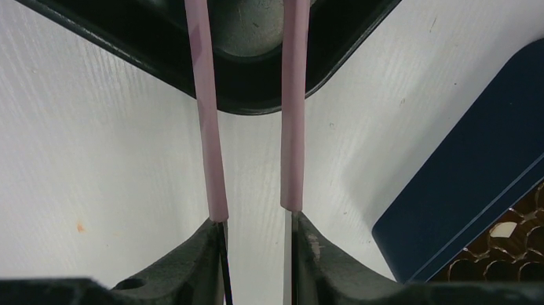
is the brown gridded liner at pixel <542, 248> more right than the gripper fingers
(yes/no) Yes.
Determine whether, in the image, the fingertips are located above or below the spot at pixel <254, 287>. In the image, the fingertips are above the spot at pixel <254, 287>.
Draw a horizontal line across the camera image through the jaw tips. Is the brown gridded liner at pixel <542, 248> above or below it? In the camera image, the brown gridded liner at pixel <542, 248> is below the jaw tips.
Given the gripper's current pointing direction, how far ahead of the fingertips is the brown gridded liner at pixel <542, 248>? 41 mm from the fingertips.
